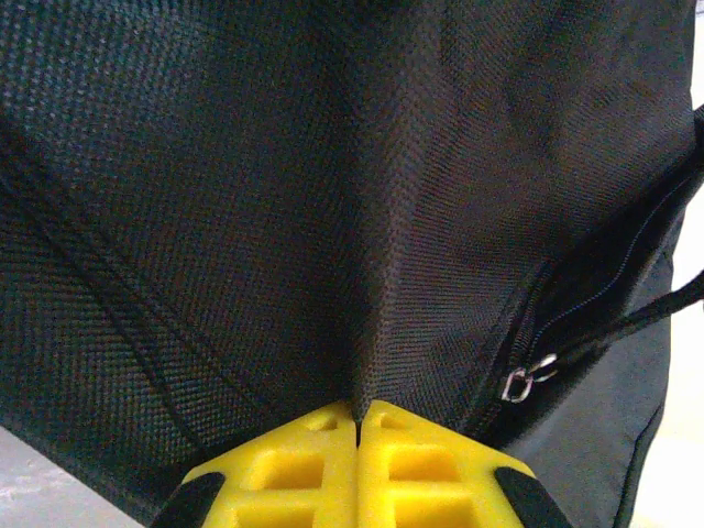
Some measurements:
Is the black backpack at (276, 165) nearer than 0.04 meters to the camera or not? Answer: No
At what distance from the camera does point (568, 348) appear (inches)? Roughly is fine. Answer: 5 inches
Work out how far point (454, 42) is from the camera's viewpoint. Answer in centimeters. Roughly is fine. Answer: 9 centimeters
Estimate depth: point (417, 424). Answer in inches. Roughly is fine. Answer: 3 inches
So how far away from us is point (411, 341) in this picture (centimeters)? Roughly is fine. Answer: 11 centimeters
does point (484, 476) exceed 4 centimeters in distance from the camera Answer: Yes
